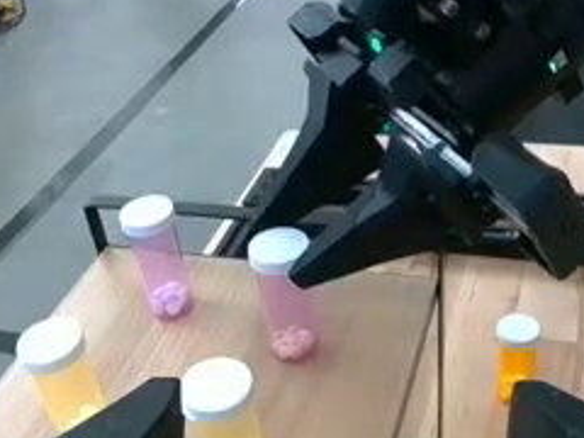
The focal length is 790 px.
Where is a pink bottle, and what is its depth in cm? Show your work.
Location: (147, 217)
Edge pixels: (143, 198), (168, 320)
Size in pixels = √((168 − 143)² + (320 − 198)²) = 125 px
Real size ≈ 6.5 cm
Depth = focal length × real size / size in pixels = 790 × 6.5 / 125 = 41.1 cm
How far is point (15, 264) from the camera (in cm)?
217.4
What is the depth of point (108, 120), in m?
2.770
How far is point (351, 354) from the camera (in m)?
0.368
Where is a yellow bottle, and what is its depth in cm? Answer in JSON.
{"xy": [217, 380], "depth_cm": 28.0}
